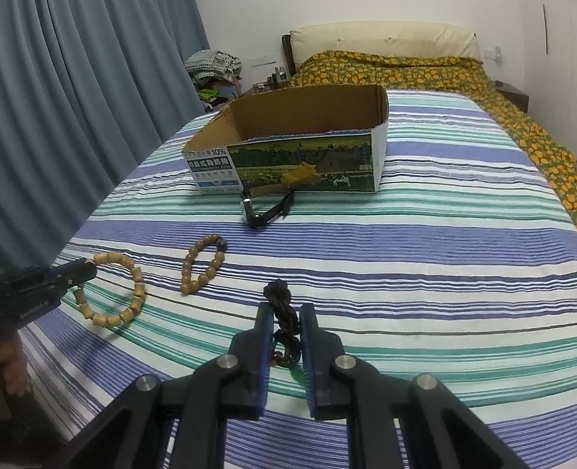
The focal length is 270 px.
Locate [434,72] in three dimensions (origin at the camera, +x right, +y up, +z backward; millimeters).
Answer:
(1098, 1216, -1497)

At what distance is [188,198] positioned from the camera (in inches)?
16.29

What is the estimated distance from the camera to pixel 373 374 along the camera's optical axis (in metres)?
0.068

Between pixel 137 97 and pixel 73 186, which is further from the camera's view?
pixel 137 97

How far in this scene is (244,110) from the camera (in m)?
0.479

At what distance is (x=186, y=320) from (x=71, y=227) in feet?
4.418

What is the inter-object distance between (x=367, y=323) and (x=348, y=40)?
2.286m

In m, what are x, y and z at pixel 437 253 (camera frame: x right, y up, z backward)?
(0.146, -0.018, -0.230)

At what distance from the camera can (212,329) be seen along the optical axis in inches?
8.98

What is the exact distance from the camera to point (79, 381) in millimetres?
195

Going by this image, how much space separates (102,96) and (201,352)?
1649 mm

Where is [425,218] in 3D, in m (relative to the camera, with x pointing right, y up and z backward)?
(0.151, 0.019, -0.266)

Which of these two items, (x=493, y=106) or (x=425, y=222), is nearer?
(x=425, y=222)

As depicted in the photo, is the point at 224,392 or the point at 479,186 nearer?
the point at 224,392

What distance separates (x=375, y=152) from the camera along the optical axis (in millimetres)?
282

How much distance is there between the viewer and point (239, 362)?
2.97 inches

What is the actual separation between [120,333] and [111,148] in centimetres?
147.1

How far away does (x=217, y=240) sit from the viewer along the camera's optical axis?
311 millimetres

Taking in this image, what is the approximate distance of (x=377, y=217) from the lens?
0.934 feet

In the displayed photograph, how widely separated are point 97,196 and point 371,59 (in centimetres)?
214.6

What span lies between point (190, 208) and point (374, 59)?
6.738 feet

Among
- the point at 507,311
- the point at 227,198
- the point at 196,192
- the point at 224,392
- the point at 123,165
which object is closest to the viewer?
the point at 224,392

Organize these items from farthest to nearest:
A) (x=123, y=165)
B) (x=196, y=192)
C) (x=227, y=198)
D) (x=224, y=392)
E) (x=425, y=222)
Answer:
1. (x=123, y=165)
2. (x=196, y=192)
3. (x=227, y=198)
4. (x=425, y=222)
5. (x=224, y=392)
